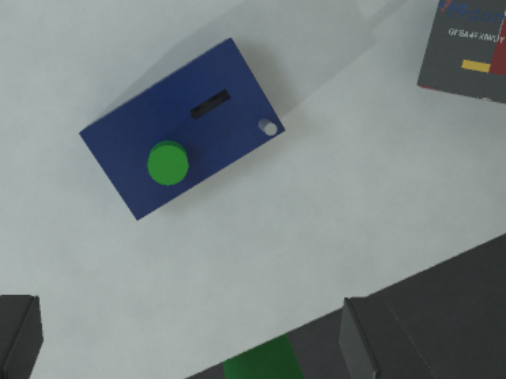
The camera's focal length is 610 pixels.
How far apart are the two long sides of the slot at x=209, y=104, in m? 0.007
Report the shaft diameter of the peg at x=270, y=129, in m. 0.008
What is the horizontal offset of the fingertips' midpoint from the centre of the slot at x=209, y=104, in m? 0.029
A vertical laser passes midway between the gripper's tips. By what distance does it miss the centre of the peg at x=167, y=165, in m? 0.019
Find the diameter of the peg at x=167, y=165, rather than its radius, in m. 0.026
